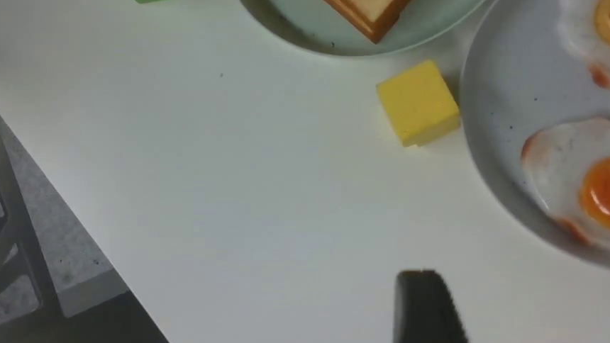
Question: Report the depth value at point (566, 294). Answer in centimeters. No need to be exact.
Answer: 35 centimeters

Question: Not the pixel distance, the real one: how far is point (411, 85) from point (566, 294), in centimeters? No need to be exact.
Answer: 14 centimeters

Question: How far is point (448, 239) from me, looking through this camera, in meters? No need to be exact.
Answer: 0.37 meters

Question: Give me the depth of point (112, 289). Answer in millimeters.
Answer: 551 millimeters

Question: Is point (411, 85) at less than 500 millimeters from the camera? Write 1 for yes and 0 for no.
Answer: 1

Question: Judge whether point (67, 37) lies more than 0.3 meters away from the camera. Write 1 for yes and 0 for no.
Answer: 1

